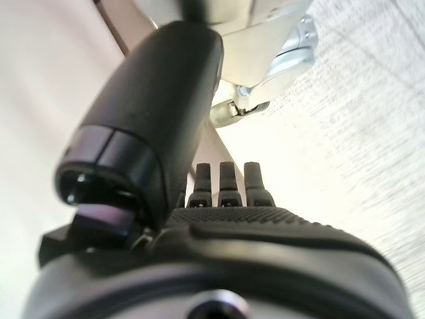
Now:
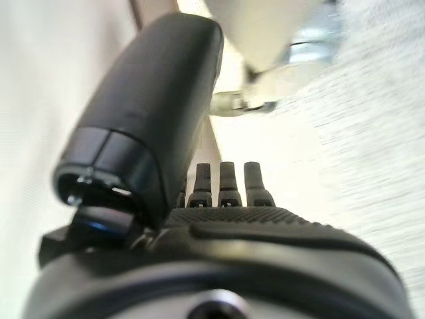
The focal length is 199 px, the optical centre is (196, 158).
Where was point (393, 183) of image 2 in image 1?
[396, 152]
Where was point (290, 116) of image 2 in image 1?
[285, 112]
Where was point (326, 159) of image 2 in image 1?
[329, 144]
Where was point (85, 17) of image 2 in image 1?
[71, 70]
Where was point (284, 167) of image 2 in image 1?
[292, 162]
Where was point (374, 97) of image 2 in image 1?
[358, 76]
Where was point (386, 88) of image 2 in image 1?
[367, 65]
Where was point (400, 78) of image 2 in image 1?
[378, 53]
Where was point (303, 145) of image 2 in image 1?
[304, 136]
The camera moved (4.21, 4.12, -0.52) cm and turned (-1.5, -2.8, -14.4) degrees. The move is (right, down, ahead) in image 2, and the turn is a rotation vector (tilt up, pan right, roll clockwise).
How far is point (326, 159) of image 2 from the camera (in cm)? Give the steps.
Same point in image 1: (329, 144)
Lens distortion: small
Corrected for the turn = (329, 144) rotated by (1.5, 2.8, 14.4) degrees = (343, 174)
Shift in x = 343 - 326 = 17 px
Pixels from centre = 343 - 196 = 147 px
Depth = (focal length * move right - pixels from centre * move ahead) / shift = (199 * 4.21 - 147 * (-0.52)) / 17 = (837.79 - (-76.44)) / 17 = 914.23 / 17 = 53.8 cm
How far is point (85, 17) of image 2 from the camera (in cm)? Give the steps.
Same point in image 1: (71, 70)
Lens distortion: small
Corrected for the turn = (71, 70) rotated by (1.5, 2.8, 14.4) degrees = (108, 39)
Shift in x = 108 - 85 = 23 px
Pixels from centre = 108 - 196 = -88 px
Depth = (focal length * move right - pixels from centre * move ahead) / shift = (199 * 4.21 - (-88) * (-0.52)) / 23 = (837.79 - 45.76) / 23 = 792.03 / 23 = 34.4 cm
